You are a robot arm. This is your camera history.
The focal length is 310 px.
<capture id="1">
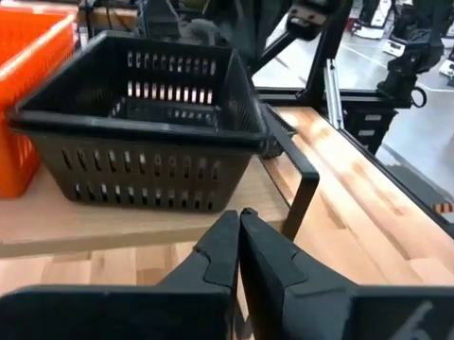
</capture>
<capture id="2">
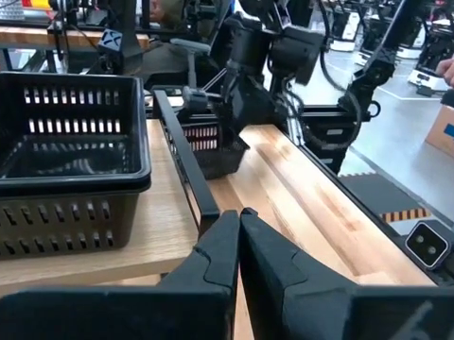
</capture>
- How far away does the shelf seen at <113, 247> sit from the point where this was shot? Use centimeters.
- Roughly 17.0 centimeters.
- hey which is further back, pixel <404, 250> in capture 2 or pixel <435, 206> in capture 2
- Pixel <435, 206> in capture 2.
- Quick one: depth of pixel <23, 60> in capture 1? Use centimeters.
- Roughly 14.3 centimeters.
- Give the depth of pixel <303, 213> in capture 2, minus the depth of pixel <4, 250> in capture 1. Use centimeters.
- 31.8 centimeters.
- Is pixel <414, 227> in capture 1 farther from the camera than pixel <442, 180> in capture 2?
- No.
